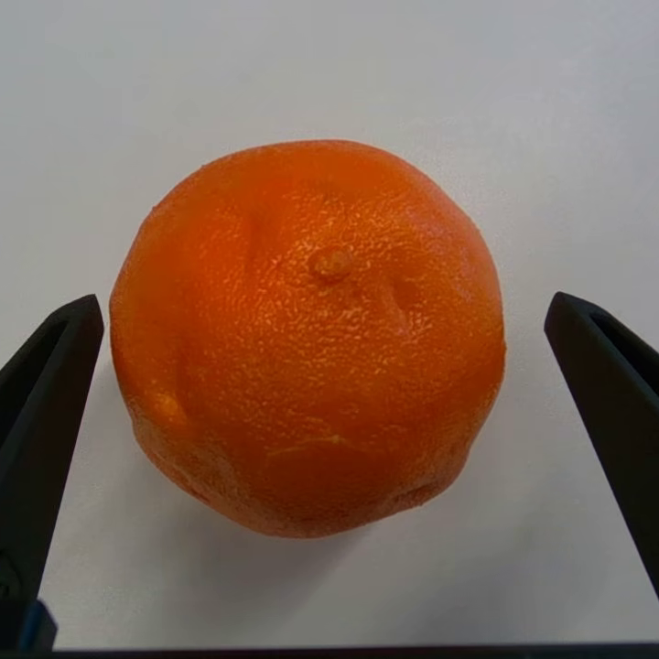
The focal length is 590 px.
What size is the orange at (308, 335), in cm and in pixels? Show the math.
Physical span ≈ 6.5 cm
Endpoints: (120, 387), (498, 284)
Apparent span = √((498 - 120)² + (387 - 284)²) = 392 px
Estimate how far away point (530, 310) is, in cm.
16.8
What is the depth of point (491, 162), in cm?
17.8
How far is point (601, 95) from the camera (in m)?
0.185
